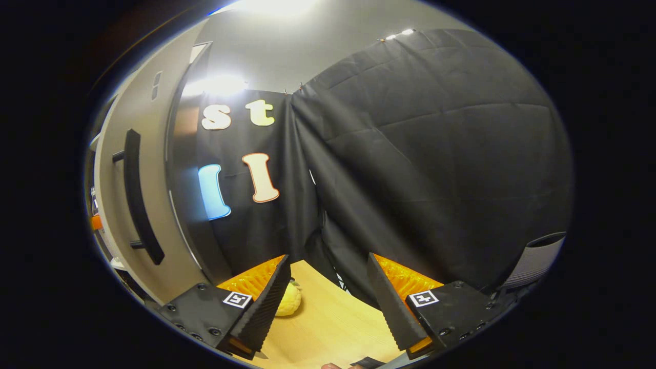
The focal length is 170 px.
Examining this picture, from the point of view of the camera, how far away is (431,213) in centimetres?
55.7

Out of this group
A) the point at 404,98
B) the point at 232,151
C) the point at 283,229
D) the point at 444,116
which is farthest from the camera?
the point at 283,229

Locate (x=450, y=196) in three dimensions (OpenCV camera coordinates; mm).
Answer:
(459, 34, 496)

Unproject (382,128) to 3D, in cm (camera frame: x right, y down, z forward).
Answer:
(23.9, -30.2, 66.1)

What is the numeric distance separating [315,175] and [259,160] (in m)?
0.365

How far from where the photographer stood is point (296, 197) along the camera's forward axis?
1014 millimetres

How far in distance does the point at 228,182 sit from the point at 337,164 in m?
0.600

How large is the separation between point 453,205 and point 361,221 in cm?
44.9

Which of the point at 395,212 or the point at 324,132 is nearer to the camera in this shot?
the point at 395,212

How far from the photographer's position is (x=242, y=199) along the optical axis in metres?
0.762

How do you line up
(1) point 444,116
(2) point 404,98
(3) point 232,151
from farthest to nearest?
1. (3) point 232,151
2. (2) point 404,98
3. (1) point 444,116

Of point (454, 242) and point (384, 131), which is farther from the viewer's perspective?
point (384, 131)

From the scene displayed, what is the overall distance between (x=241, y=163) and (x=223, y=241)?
476mm

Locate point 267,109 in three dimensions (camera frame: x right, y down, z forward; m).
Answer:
(-0.460, -0.668, 1.027)

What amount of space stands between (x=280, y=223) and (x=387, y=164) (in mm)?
692

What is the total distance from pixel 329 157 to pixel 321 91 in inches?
20.63

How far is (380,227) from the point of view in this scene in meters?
0.726

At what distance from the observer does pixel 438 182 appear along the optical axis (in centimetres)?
52.4

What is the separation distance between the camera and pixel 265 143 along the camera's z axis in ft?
3.120

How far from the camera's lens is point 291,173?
102.0 cm

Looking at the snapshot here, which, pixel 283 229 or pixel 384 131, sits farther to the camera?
pixel 283 229

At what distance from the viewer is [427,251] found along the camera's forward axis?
57.8 centimetres

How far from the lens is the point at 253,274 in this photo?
10.0 centimetres
